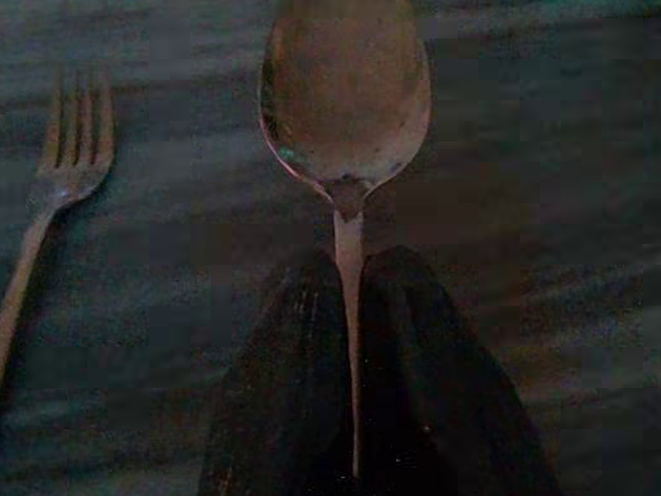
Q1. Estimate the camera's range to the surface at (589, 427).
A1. 9.4 cm or so.

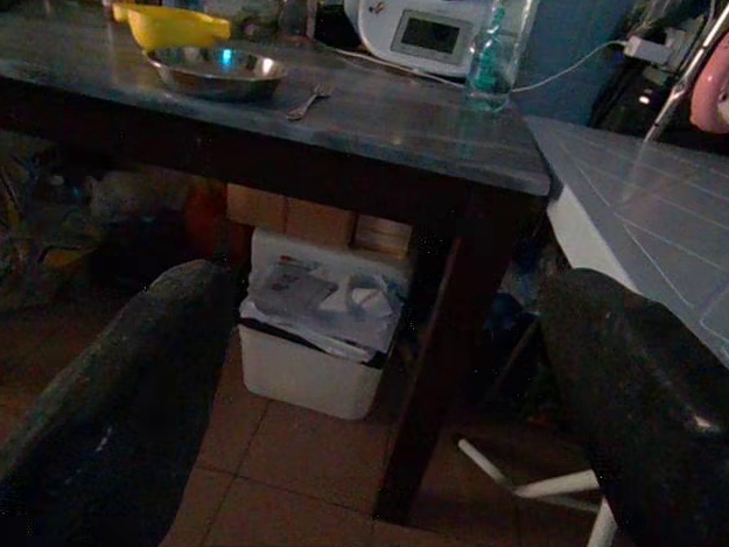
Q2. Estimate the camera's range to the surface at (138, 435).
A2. 6.2 cm or so.

